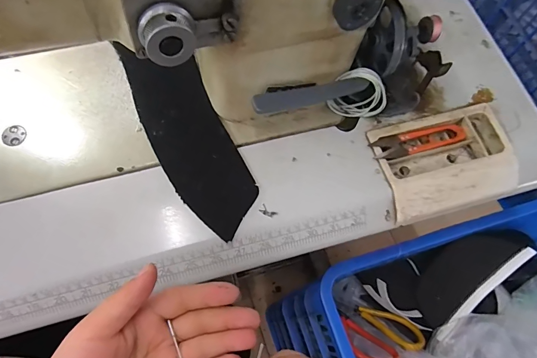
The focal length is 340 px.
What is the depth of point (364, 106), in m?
0.35
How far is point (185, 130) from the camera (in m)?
0.36
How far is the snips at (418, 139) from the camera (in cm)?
37.5
